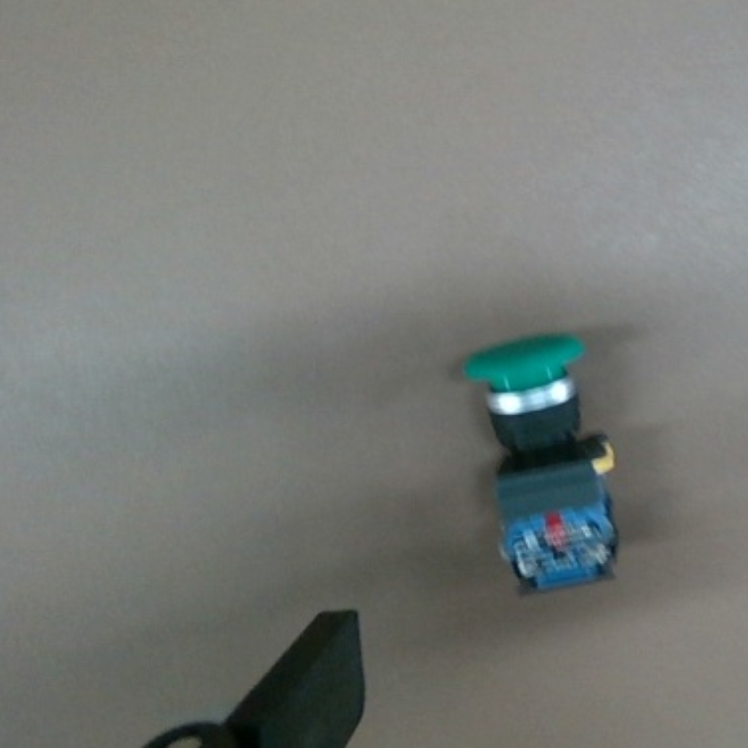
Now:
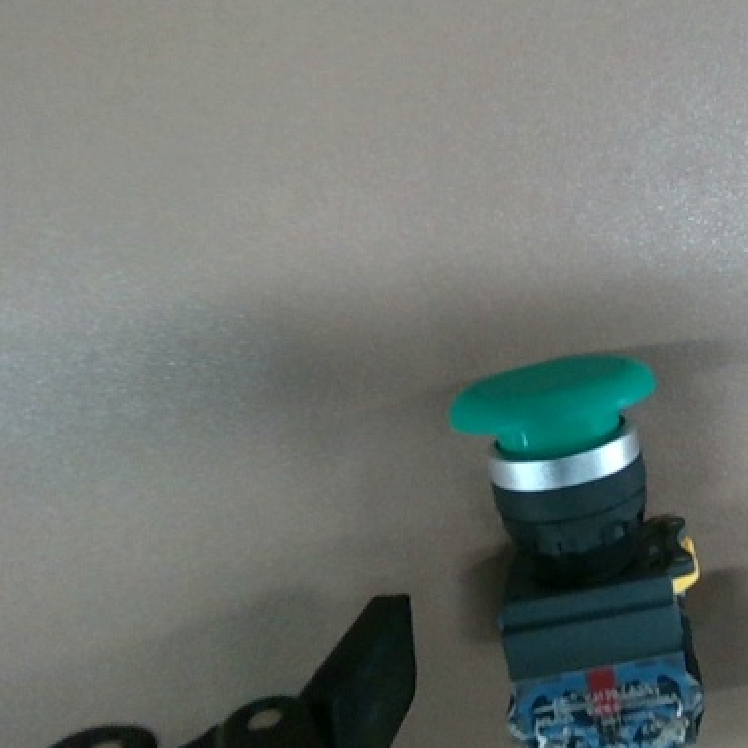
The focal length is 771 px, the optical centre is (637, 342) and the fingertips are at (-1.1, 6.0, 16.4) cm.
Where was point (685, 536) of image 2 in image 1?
[604, 441]
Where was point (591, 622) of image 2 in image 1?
[547, 488]
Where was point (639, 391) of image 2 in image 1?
[574, 356]
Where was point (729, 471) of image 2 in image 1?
[637, 406]
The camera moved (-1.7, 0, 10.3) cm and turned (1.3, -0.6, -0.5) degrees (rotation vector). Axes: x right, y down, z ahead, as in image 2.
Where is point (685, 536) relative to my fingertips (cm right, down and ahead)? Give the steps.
Same point in image 1: (604, 441)
Lens distortion: small
Without the rotation = (604, 441) rotated by (-1.3, 0.6, 0.5) degrees = (611, 459)
Parallax in y = 459 - 536 = -77 px
Pixels from centre = 459 - 342 = 117 px
Depth = (focal length * move down - pixels from centre * move ahead) / parallax = (771 * 0 - 117 * 10.3) / (-77) = (0 - 1205.1) / (-77) = -1205.1 / (-77) = 15.7 cm
Right of the camera = (x - centre x) * depth / focal length = (685 - 637) * 15.7 / 771 = 1.0 cm
Down from the camera = (y - centre y) * depth / focal length = (536 - 342) * 15.7 / 771 = 4.0 cm
From the fingertips = (right, down, depth) - fingertips = (1.0, 4.0, 15.7) - (-1.1, 6.0, 16.4) = (2.1, -2.0, -0.7) cm
Is that point where the fingertips would close? no
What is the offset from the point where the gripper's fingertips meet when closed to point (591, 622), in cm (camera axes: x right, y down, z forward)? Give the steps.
Same point in image 1: (547, 488)
Lens distortion: small
Without the rotation = (547, 488) rotated by (-1.3, 0.6, 0.5) degrees = (553, 505)
Parallax in y = 505 - 622 = -117 px
Pixels from centre = 505 - 342 = 163 px
Depth = (focal length * move down - pixels from centre * move ahead) / parallax = (771 * 0 - 163 * 10.3) / (-117) = (0 - 1678.9) / (-117) = -1678.9 / (-117) = 14.3 cm
Right of the camera = (x - centre x) * depth / focal length = (591 - 637) * 14.3 / 771 = -0.9 cm
Down from the camera = (y - centre y) * depth / focal length = (622 - 342) * 14.3 / 771 = 5.2 cm
From the fingertips = (right, down, depth) - fingertips = (-0.9, 5.2, 14.3) - (-1.1, 6.0, 16.4) = (0.2, -0.8, -2.1) cm
Is that point where the fingertips would close? yes
